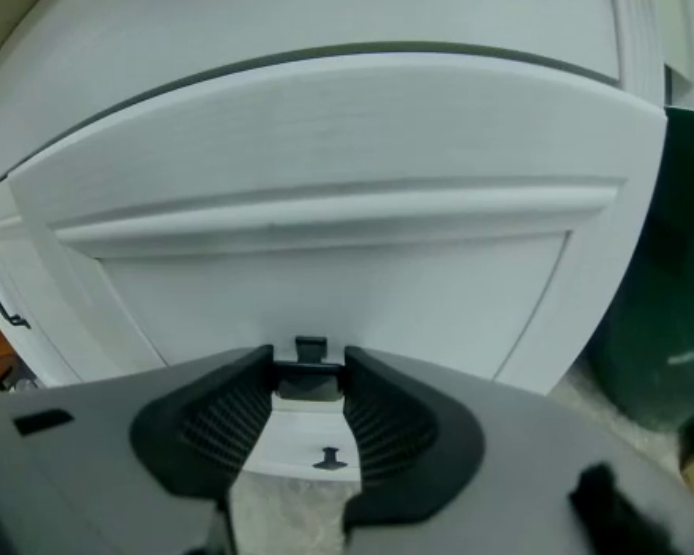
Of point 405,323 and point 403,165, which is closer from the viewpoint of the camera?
point 403,165

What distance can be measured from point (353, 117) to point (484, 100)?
0.044 meters

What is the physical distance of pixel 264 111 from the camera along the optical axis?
5.9 cm

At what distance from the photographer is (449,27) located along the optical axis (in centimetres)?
5.6

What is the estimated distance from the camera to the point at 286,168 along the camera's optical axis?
0.071 meters

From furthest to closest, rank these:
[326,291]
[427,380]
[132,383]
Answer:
[326,291] > [427,380] > [132,383]

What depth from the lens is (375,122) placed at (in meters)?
0.064

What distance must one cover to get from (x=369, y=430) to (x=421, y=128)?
11.7 centimetres

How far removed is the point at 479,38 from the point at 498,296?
11.4 centimetres

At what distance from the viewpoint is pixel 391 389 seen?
0.085 m

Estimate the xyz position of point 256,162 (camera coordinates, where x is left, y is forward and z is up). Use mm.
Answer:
(29, 69, 38)

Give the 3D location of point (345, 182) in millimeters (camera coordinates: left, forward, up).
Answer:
(0, 75, 31)

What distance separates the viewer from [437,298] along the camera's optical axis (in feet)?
0.369

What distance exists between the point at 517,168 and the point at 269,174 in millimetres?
88

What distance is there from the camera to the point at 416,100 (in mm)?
60

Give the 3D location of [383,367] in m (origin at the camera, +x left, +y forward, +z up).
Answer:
(-0.015, 0.098, -0.037)

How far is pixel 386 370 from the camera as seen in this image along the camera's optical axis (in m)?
0.095

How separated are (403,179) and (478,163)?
27 mm

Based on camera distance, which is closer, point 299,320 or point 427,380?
point 427,380

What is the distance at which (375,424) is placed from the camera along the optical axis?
95mm

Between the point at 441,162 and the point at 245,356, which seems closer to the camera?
the point at 441,162

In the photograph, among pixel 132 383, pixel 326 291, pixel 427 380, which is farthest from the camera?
pixel 326 291
